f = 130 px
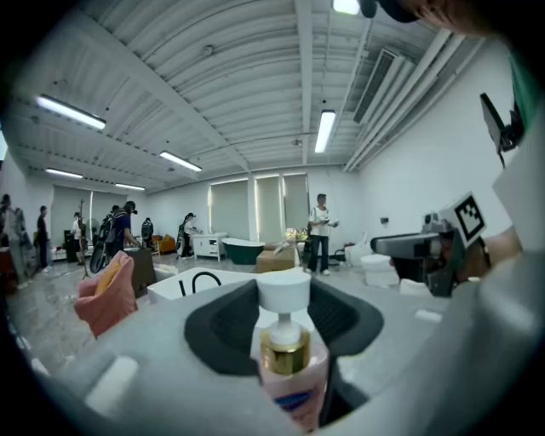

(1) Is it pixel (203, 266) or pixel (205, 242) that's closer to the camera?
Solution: pixel (203, 266)
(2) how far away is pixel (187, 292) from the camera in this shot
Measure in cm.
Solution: 121
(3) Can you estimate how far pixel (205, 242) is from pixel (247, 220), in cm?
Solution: 148
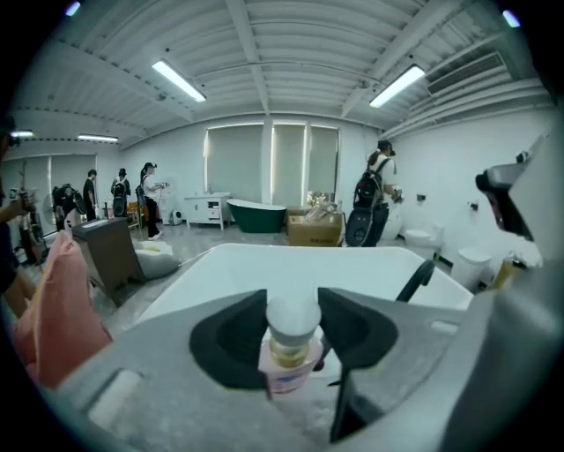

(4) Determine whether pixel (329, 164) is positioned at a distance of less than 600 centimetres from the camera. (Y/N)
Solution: Y
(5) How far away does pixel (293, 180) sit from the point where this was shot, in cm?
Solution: 328
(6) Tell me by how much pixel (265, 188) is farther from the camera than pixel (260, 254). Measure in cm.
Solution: 232
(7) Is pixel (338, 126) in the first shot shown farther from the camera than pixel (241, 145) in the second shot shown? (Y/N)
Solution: N
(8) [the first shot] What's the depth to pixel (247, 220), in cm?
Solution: 410
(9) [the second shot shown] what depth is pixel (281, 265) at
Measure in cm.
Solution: 88
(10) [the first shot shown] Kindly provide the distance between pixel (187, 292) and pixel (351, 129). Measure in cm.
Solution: 384
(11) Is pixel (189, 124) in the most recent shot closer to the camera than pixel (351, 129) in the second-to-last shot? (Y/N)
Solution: N
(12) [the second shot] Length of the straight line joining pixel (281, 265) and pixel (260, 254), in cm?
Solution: 16
